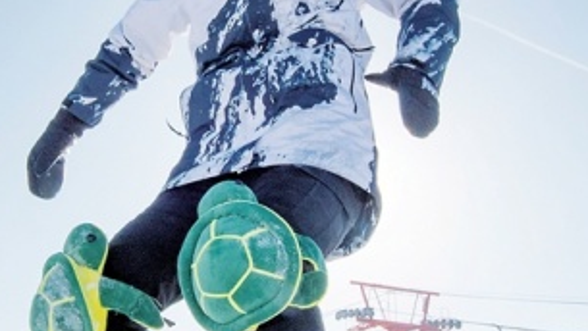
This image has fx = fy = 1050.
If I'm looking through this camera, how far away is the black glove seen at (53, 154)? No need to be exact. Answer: Close to 296 centimetres.
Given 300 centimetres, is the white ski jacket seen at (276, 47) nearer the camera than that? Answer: Yes.
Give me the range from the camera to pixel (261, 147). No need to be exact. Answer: 241 centimetres, roughly.
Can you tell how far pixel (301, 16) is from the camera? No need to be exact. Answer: It's 260 centimetres away.
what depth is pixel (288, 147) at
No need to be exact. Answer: Looks like 237 centimetres.
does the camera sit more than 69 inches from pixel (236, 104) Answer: Yes.
